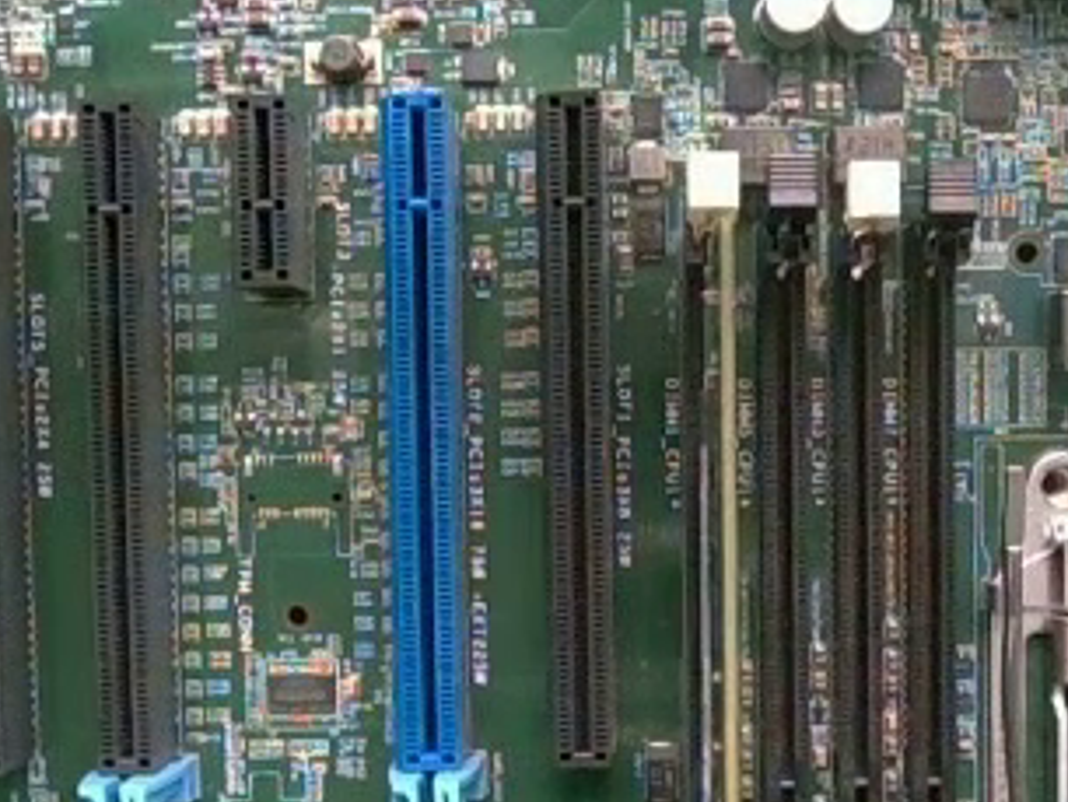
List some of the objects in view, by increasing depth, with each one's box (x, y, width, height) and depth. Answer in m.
1. black PCIe slot: [81, 105, 94, 665]; 0.184 m
2. black PCIe slot: [536, 91, 80, 676]; 0.186 m

